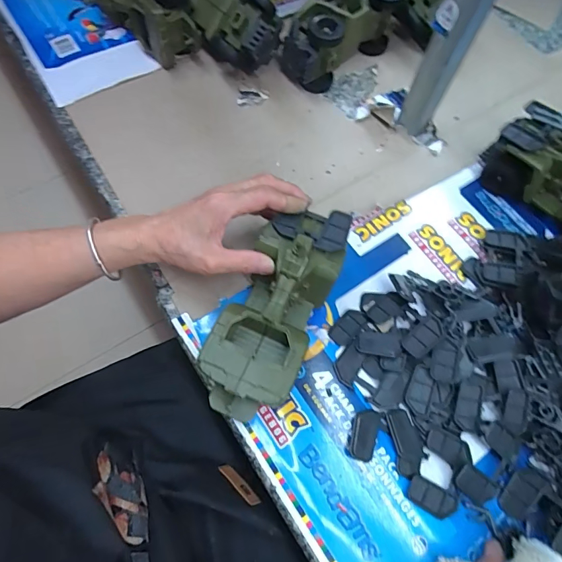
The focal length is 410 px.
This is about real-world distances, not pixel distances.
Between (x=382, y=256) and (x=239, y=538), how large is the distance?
334 mm

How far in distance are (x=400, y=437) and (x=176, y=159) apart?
413 millimetres

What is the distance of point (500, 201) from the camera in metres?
0.48

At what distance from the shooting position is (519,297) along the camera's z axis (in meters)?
0.40

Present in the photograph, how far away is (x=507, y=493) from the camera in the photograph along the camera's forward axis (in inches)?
14.03

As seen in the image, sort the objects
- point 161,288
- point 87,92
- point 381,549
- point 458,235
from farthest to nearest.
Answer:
point 87,92 > point 458,235 > point 161,288 > point 381,549

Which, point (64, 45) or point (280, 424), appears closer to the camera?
point (280, 424)

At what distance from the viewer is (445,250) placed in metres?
0.45

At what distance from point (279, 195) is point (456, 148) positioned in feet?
0.93

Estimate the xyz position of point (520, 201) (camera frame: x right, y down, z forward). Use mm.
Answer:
(279, -92, 477)

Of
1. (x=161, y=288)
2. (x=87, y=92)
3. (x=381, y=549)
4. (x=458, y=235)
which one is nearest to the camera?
(x=381, y=549)

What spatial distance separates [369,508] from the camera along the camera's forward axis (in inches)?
13.75

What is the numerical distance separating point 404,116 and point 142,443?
0.49m

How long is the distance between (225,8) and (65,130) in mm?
243

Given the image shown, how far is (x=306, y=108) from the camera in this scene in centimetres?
52.8

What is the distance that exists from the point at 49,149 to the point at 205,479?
1.27 m

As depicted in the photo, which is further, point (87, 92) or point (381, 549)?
point (87, 92)

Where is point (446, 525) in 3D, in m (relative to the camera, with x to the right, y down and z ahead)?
(0.140, 0.207, 0.345)

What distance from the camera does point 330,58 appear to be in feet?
1.63

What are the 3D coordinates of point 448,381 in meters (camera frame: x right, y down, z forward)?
(0.152, 0.092, 0.372)

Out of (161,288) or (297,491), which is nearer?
(297,491)

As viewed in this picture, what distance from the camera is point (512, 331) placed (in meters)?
0.40

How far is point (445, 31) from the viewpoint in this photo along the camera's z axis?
1.299ft
